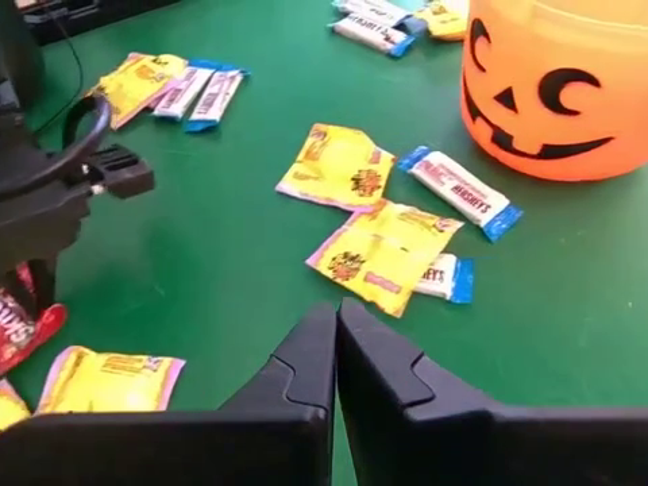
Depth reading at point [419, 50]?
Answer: ~44.3cm
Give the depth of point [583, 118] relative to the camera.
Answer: ~26.5cm
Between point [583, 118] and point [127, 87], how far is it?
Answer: ~38.8cm
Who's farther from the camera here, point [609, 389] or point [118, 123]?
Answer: point [118, 123]
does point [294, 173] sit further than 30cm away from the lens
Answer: yes
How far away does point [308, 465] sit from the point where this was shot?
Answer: ~3.4cm
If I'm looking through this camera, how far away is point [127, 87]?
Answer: ~41.8cm
